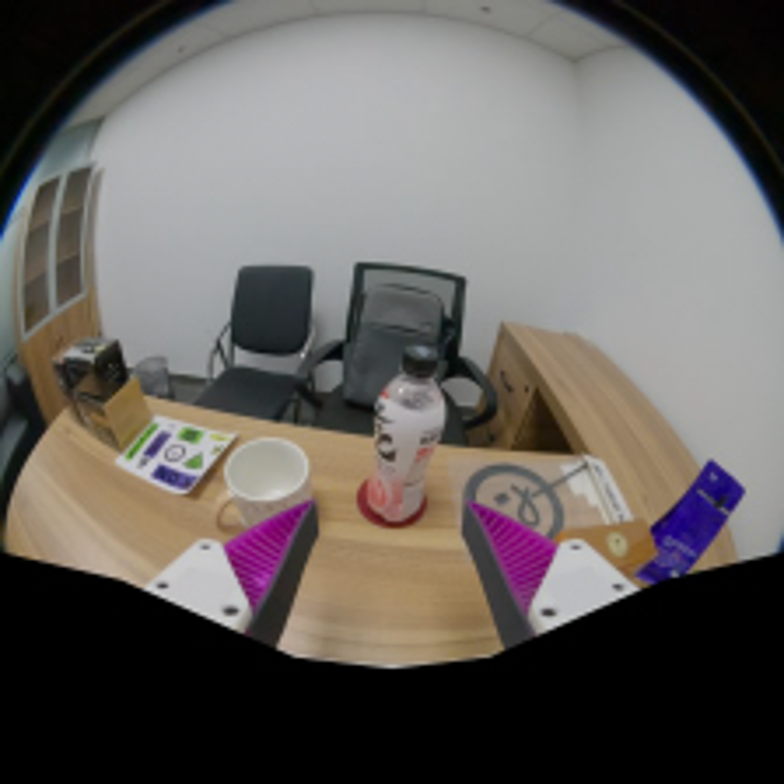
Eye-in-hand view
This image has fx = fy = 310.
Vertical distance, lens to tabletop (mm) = 317
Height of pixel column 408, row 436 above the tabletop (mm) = 144
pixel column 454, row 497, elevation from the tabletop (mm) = 0
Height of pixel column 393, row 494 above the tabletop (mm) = 61
